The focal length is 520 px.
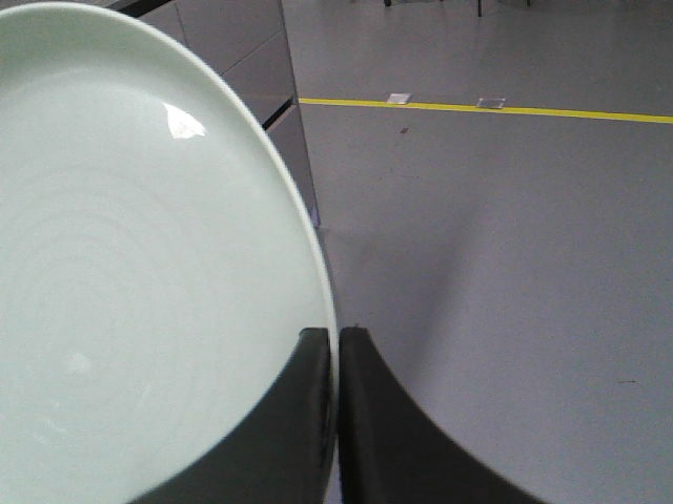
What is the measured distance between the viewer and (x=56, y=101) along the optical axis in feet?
0.520

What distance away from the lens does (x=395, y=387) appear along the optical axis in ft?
0.288

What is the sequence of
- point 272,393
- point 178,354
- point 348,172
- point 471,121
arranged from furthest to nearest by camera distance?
point 471,121 > point 348,172 > point 178,354 > point 272,393

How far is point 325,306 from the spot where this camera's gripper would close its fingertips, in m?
0.014

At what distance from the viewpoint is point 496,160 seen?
2.040m

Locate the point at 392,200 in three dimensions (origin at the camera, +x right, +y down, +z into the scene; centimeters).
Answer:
(21.7, -13.0, 192.0)

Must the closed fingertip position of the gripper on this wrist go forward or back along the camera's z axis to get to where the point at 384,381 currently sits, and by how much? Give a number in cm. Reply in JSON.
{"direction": "back", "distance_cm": 2.9}

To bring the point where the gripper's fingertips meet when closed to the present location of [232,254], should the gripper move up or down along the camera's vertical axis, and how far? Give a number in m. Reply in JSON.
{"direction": "up", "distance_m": 0.025}

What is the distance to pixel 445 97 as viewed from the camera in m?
2.543

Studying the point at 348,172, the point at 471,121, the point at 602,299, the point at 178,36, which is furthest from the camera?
the point at 471,121

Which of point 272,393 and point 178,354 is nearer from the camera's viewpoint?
point 272,393

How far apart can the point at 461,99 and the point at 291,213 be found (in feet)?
8.292

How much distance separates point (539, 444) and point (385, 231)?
0.842 m

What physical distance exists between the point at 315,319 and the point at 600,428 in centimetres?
123.2

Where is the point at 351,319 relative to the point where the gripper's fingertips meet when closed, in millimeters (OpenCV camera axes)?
(50, 214, 1367)

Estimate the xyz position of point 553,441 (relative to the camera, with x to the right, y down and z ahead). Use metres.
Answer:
(0.475, 0.448, 1.131)

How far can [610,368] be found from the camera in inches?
49.39

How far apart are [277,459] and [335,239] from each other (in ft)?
5.616

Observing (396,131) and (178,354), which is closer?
(178,354)

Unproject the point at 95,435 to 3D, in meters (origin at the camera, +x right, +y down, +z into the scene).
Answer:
(-0.068, 0.057, 0.150)

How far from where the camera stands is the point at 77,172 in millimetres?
157

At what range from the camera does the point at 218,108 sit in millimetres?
141

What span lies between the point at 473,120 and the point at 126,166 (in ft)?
7.608

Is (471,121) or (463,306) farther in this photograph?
(471,121)

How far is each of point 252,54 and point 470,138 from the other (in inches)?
46.50

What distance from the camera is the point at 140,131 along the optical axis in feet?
0.499

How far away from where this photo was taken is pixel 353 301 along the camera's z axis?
1.540 meters
